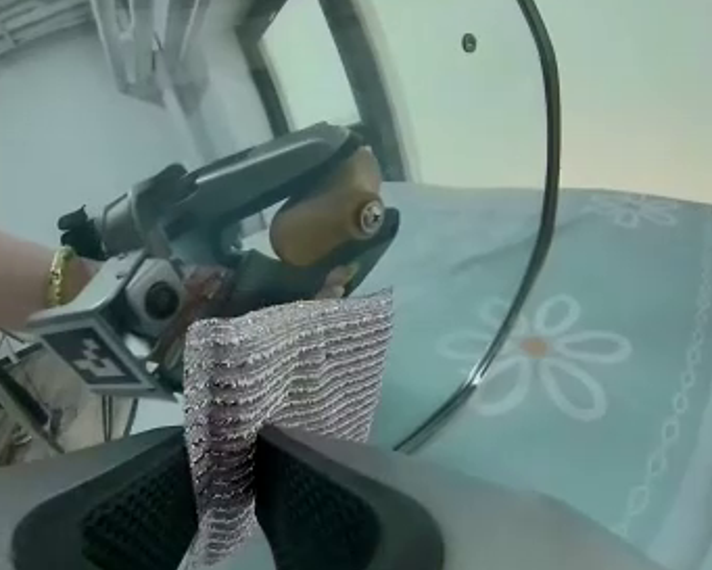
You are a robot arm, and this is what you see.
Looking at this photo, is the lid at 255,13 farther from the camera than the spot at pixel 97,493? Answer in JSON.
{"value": true}
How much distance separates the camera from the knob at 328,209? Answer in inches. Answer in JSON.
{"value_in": 5.6}
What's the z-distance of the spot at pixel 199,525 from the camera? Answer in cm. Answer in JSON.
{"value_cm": 8.6}
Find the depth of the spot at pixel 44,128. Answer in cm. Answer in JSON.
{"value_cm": 161.3}
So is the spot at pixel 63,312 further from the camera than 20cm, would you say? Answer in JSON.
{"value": false}
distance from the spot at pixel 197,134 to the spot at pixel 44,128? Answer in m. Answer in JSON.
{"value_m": 1.431}
